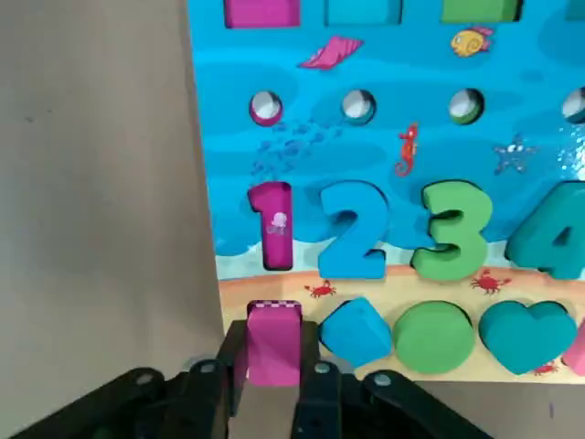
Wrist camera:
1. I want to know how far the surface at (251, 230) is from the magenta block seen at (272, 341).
Somewhere around 47 millimeters.
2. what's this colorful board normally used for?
Teaching kids numbers, shapes and colors
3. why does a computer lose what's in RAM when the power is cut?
RAM is volatile, so it needs constant power to hold its data.
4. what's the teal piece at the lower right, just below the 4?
It's a heart-shaped block.
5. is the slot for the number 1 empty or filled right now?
It's empty, with a small white sea creature printed inside the recess.
